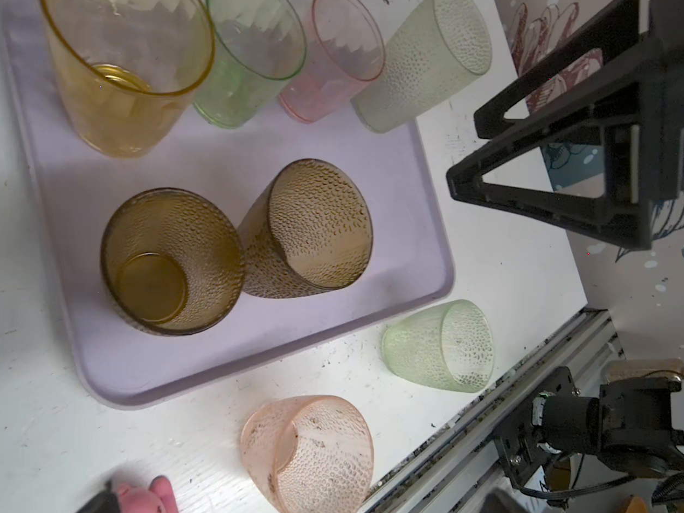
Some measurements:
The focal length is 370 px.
If the amber smooth tumbler located at x=117, y=105 and the pink dimpled plastic tumbler located at x=331, y=62 swapped places, on which side of the pink dimpled plastic tumbler located at x=331, y=62 would the amber smooth tumbler located at x=117, y=105 then be in the image, left or right?
Answer: Right.
The pink dimpled plastic tumbler located at x=331, y=62 is not as close as the pale green dimpled tumbler located at x=437, y=349 to which side edge of the photo, right or left?
Answer: Right.
To slide the pale green dimpled tumbler located at x=437, y=349 until it touches the amber smooth tumbler located at x=117, y=105, which way, left or right, must the pale green dimpled tumbler located at x=437, y=349 be pushed as seen in the image?
Answer: Left.
Suppose a sound pulse were emitted from the camera. Which would it hit sooner, the amber smooth tumbler located at x=117, y=105 or the pink dimpled plastic tumbler located at x=331, y=62?
Answer: The amber smooth tumbler.
Towing the pink dimpled plastic tumbler located at x=331, y=62 and the amber smooth tumbler located at x=117, y=105 away from the lens together, is the amber smooth tumbler located at x=117, y=105 the trailing one?
Answer: Yes.
